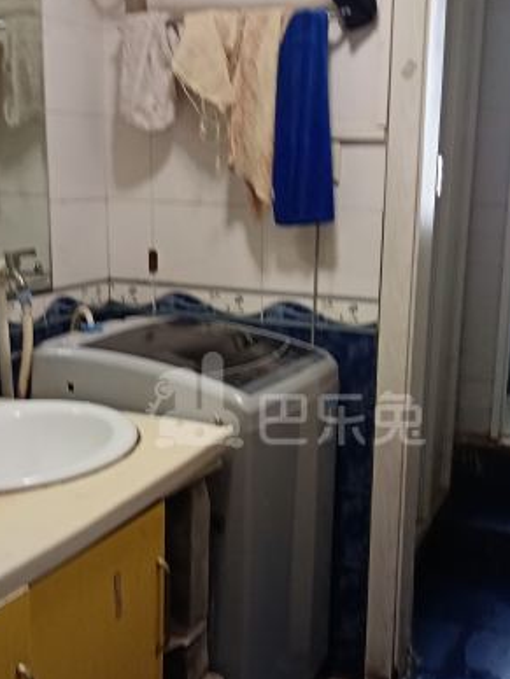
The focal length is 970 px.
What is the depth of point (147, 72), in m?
2.237
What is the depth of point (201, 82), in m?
2.192
